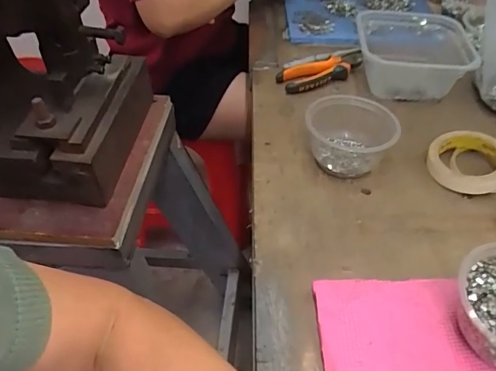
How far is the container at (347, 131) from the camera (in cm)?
56.3
